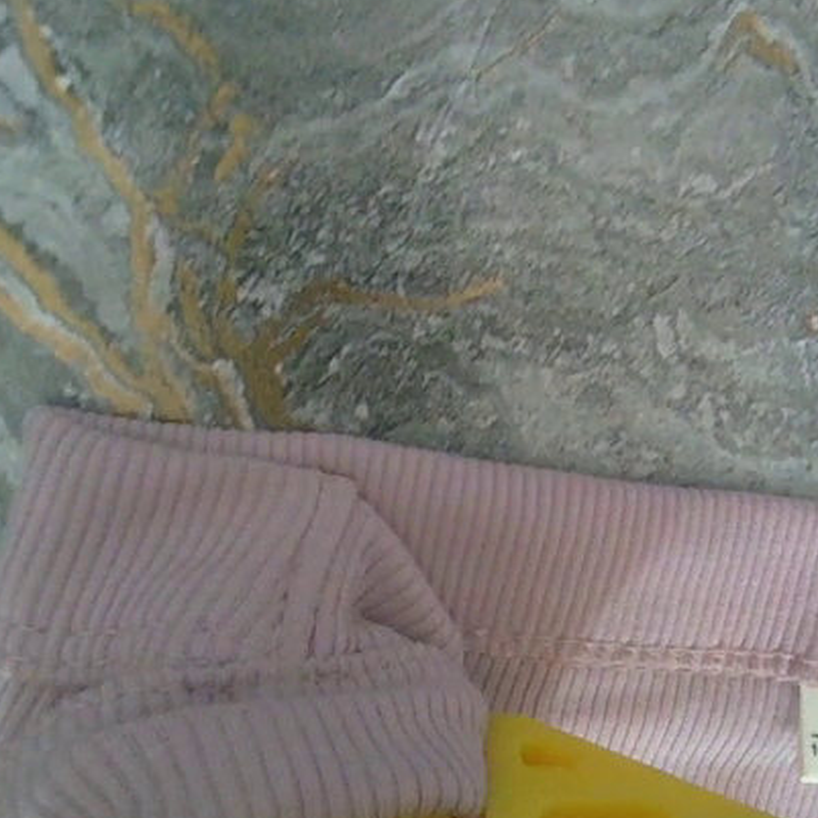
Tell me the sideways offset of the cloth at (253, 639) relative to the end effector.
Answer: left 2.0 cm
